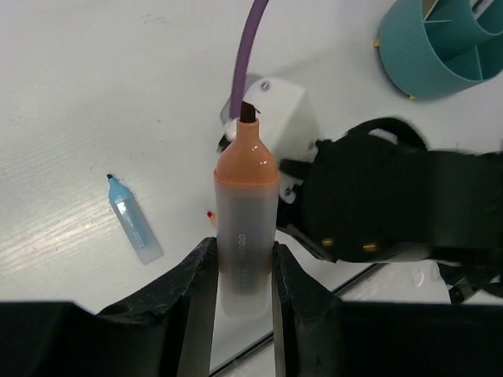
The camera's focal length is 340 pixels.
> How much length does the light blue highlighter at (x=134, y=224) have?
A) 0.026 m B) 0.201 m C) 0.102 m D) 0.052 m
C
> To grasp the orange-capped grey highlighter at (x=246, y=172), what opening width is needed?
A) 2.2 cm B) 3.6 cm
A
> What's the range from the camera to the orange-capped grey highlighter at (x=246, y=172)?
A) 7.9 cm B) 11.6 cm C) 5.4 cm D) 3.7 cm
B
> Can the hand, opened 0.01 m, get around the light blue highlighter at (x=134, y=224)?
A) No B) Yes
A
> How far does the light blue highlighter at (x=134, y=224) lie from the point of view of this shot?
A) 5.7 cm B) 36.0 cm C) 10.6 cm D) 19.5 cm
B
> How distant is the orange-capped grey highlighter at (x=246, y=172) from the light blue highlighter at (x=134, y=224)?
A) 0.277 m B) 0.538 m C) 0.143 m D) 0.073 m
A
